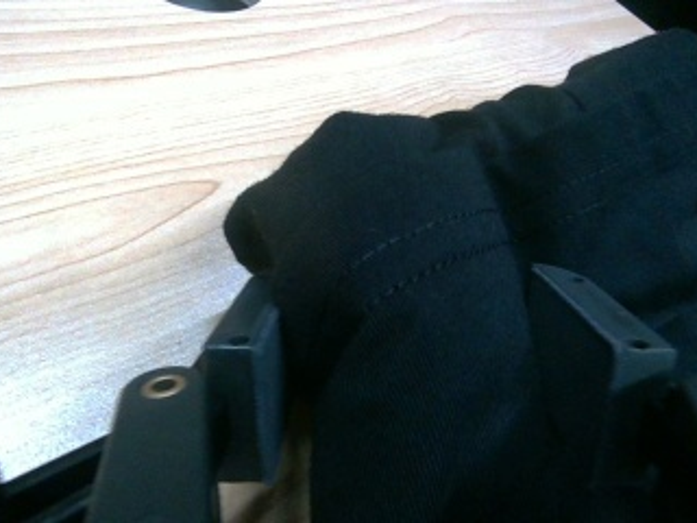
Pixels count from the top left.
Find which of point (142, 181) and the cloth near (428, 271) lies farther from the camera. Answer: Between point (142, 181) and the cloth near (428, 271), the greater distance from the camera belongs to point (142, 181).
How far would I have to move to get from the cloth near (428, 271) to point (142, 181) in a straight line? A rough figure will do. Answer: The direct distance between the cloth near (428, 271) and point (142, 181) works out to 9 centimeters.
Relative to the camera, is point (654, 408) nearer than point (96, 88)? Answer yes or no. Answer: yes
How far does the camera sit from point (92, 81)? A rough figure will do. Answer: By my estimate, point (92, 81) is 14 centimeters from the camera.
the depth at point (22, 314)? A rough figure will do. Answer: From where the picture was taken, point (22, 314) is about 10 centimeters away.
